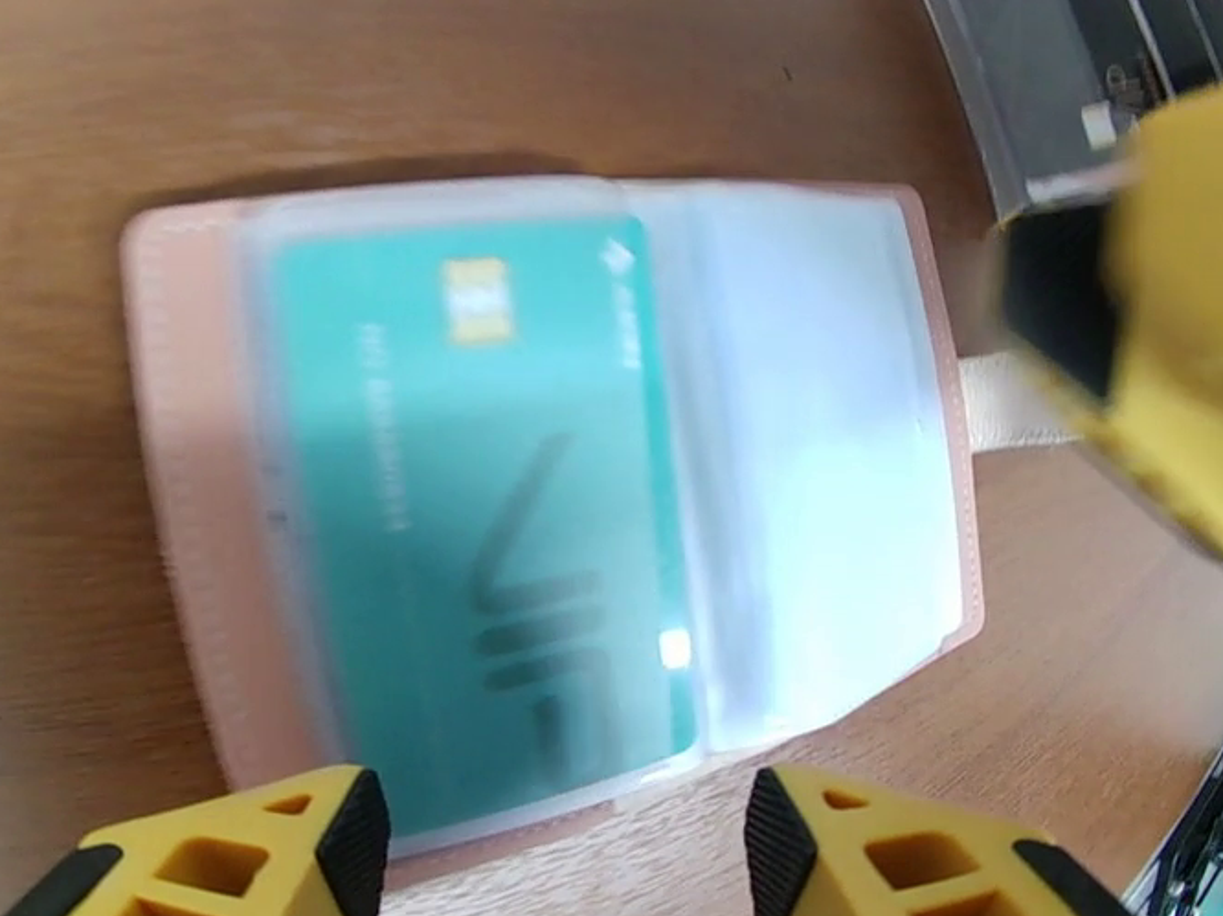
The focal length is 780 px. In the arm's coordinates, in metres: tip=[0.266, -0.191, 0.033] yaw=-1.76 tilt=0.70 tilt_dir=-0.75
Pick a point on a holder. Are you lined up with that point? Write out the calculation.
Holder: at (805, 437)
Where the gripper would land if lowered vertically: (549, 751)
Offset right in the picture ~ 0.049 m
Offset up in the picture ~ 0.047 m
Picture right, in the arm's axes = (cos(yaw), sin(yaw)) = (cos(-1.76), sin(-1.76)) = (-0.188, -0.982)
Picture up, in the arm's axes = (-sin(yaw), cos(yaw)) = (0.982, -0.188)
Move = offset right * picture right + offset up * picture up = 0.049 * (-0.188, -0.982) + 0.047 * (0.982, -0.188) = (0.037, -0.057) m
Goal = tip + move = (0.266, -0.191) + (0.037, -0.057) = (0.303, -0.248) m
Distance to move = sqrt(0.037**2 + (-0.057)**2) = 0.068 m
Lined up (within 0.02 m)? 0.068 >= 0.02, so no
